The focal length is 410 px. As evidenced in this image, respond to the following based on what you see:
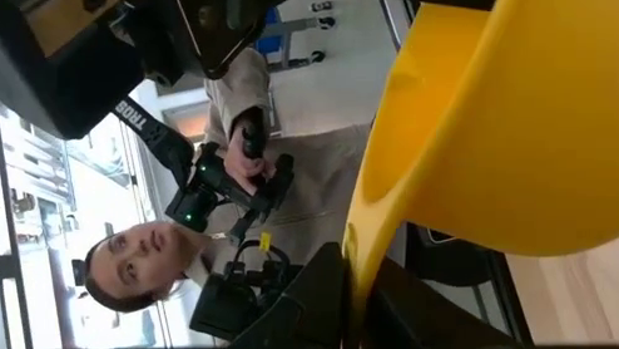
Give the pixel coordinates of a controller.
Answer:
(249, 150)

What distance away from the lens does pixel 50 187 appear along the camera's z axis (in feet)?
10.437

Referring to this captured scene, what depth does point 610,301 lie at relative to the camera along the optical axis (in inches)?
9.55

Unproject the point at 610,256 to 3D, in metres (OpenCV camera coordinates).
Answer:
(0.181, 0.049, 0.236)

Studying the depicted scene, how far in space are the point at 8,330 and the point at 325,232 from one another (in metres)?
2.596

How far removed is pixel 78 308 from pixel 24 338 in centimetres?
56.6

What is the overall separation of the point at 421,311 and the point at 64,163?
12.968 feet

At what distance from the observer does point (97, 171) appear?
358.4 cm

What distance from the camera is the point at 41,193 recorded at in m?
3.061

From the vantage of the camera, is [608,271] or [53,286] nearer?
[608,271]

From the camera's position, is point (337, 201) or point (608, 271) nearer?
point (608, 271)

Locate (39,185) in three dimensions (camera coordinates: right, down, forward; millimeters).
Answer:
(-2043, 82, 3066)

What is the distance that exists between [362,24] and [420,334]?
280.9 cm

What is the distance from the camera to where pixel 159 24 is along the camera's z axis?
0.160m

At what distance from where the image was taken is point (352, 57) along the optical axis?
2873 mm

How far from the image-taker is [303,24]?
9.957 feet

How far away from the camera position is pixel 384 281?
0.080 meters

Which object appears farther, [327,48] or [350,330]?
[327,48]
